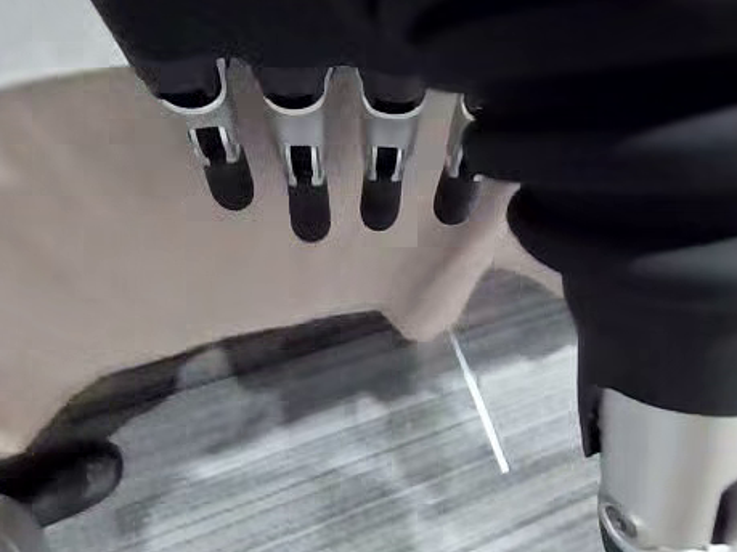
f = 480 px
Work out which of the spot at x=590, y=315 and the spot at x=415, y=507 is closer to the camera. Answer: spot at x=590, y=315
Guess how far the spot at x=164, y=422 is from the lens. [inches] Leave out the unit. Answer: 21.2
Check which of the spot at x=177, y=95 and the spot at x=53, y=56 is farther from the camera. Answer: spot at x=53, y=56
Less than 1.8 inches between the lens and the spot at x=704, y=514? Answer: no
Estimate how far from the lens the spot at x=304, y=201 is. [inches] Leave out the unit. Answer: 6.6
